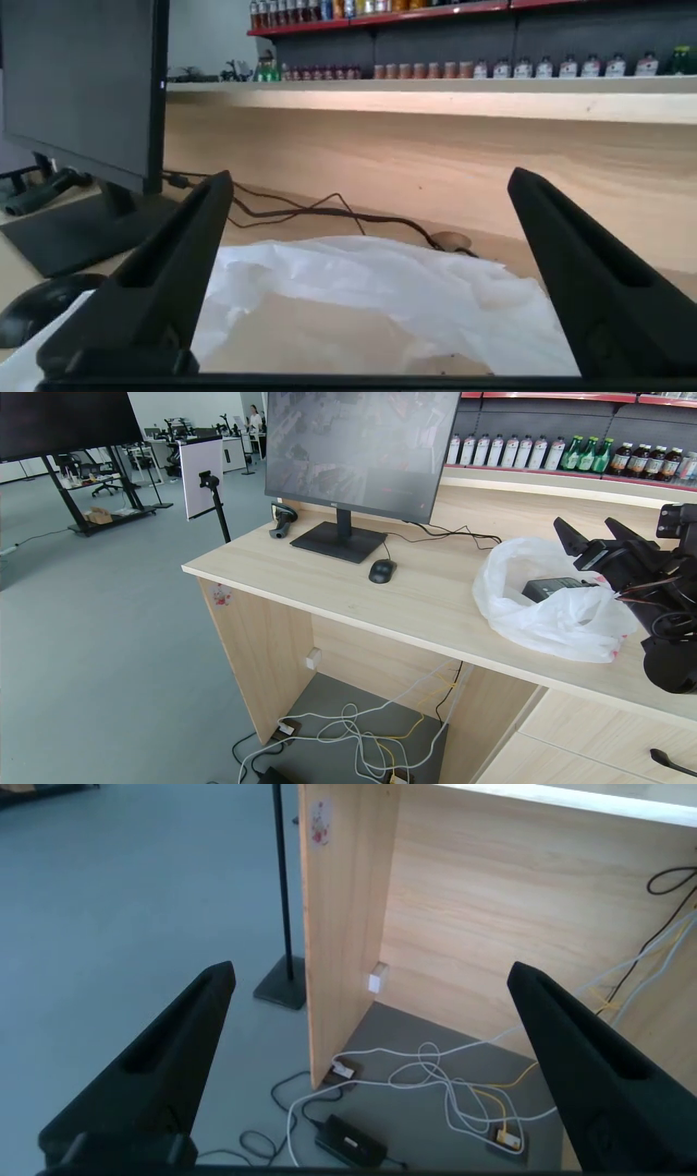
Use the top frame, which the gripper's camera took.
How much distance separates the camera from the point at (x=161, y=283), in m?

0.077 meters.

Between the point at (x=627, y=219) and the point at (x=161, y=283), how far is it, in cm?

42.1 centimeters.

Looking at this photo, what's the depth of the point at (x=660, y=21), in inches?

58.0 inches.

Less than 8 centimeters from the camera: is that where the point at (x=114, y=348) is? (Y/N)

Y.

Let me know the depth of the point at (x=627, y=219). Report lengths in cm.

35.2 centimeters.

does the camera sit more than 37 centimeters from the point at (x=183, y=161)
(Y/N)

Y.

